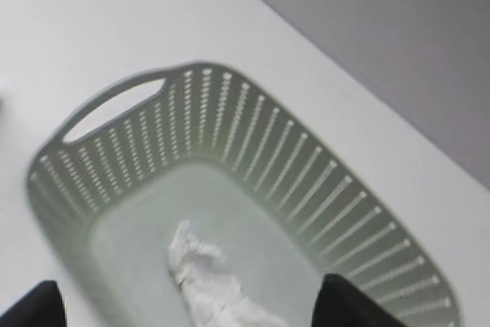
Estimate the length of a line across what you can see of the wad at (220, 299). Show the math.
True size ≈ 3.9 cm
Opposite edges: (193, 324), (239, 282)
Size in pixels = √((239 - 193)² + (324 - 282)²) = 62 px
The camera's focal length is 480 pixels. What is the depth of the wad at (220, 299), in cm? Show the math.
Depth = focal length × true size / size in pixels = 480 × 3.9 / 62 = 30.2 cm
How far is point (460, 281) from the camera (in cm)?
32.3
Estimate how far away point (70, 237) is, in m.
0.293
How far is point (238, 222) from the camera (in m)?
0.326
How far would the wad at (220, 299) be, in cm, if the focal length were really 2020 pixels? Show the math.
Depth = focal length × true size / size in pixels = 2020 × 3.9 / 62 = 127.1 cm
